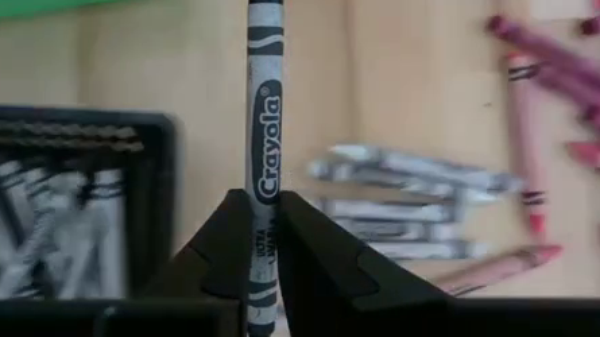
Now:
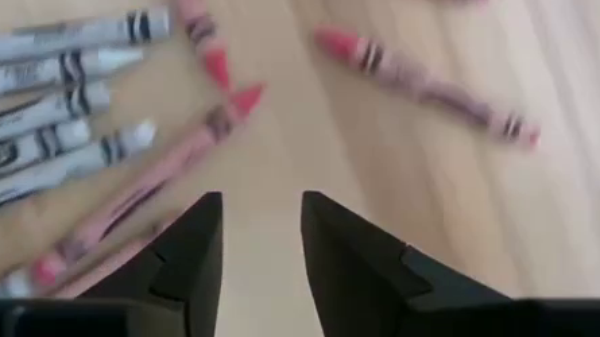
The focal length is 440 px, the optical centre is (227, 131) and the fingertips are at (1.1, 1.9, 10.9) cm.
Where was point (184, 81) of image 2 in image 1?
[511, 225]
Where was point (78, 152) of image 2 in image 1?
[439, 245]
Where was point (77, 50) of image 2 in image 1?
[461, 184]
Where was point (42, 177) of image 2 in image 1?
[413, 251]
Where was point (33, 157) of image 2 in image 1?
[413, 237]
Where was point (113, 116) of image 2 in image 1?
[465, 230]
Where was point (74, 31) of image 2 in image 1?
[464, 172]
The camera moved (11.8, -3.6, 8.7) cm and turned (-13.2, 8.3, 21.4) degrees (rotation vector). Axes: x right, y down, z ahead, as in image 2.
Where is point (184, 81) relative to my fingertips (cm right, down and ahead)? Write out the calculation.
Match in image 1: (511, 225)
Lens distortion: small
With the camera's turn undone = (511, 225) rotated by (13.2, -8.3, -21.4) degrees = (425, 31)
Shift in x = 425 - 184 = 241 px
Pixels from centre = 425 - 227 = 198 px
Depth = (focal length × move right - pixels from centre × move ahead) / shift = (440 × 11.8 - 198 × 8.7) / 241 = (5192 - 1722.6) / 241 = 3469.4 / 241 = 14.4 cm
Right of the camera = (x - centre x) × depth / focal length = (184 - 227) × 14.4 / 440 = -1.4 cm
Down from the camera = (y - centre y) × depth / focal length = (81 - 131) × 14.4 / 440 = -1.6 cm
From the fingertips = (right, down, depth) - fingertips = (-1.4, -1.6, 14.4) - (1.1, 1.9, 10.9) = (-2.5, -3.5, 3.5) cm
Would the fingertips close on that exact spot? no
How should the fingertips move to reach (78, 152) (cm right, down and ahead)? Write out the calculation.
Match in image 1: (439, 245)
Lens distortion: small
With the camera's turn undone = (439, 245) rotated by (13.2, -8.3, -21.4) degrees = (371, 73)
Shift in x = 371 - 78 = 293 px
Pixels from centre = 371 - 227 = 144 px
Depth = (focal length × move right - pixels from centre × move ahead) / shift = (440 × 11.8 - 144 × 8.7) / 293 = (5192 - 1252.8) / 293 = 3939.2 / 293 = 13.4 cm
Right of the camera = (x - centre x) × depth / focal length = (78 - 227) × 13.4 / 440 = -4.5 cm
Down from the camera = (y - centre y) × depth / focal length = (152 - 131) × 13.4 / 440 = 0.6 cm
From the fingertips = (right, down, depth) - fingertips = (-4.5, 0.6, 13.4) - (1.1, 1.9, 10.9) = (-5.6, -1.3, 2.5) cm
Would the fingertips close on that exact spot? no
